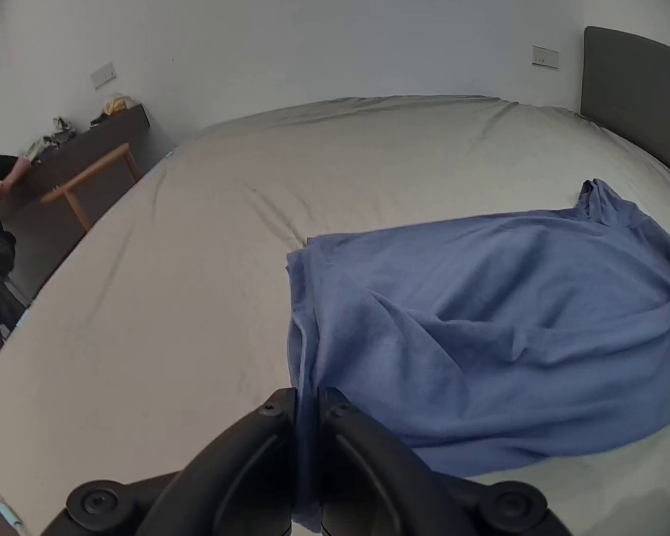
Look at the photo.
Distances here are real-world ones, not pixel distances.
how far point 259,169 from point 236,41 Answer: 82.6 centimetres
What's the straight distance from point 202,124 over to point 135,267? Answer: 106.7 centimetres
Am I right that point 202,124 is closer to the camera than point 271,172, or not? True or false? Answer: false
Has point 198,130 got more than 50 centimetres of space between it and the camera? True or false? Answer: true
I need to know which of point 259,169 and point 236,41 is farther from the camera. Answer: point 236,41
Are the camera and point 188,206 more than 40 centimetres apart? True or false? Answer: true
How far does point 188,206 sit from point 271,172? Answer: 19.4 centimetres
